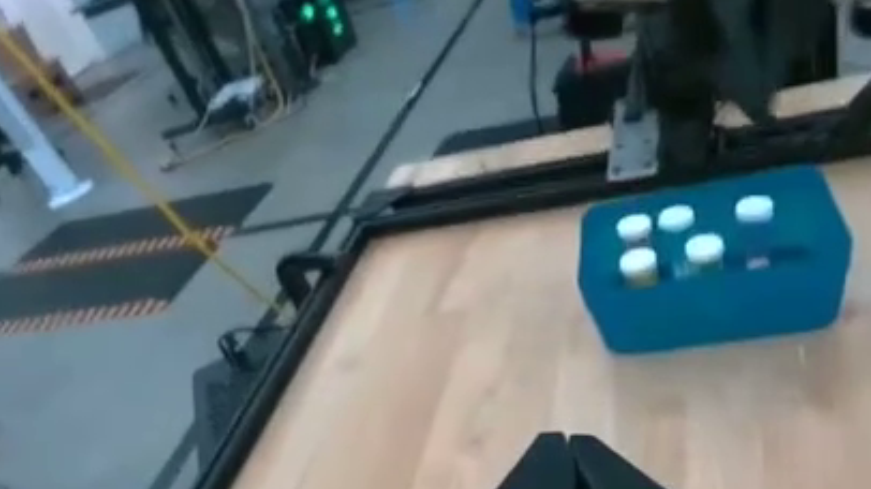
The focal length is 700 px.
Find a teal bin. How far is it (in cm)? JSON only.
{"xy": [756, 297], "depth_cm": 47.3}
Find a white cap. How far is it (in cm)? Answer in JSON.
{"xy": [756, 204], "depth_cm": 51.5}
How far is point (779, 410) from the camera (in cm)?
44.5
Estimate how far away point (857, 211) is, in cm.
57.8
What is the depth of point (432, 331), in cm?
62.3
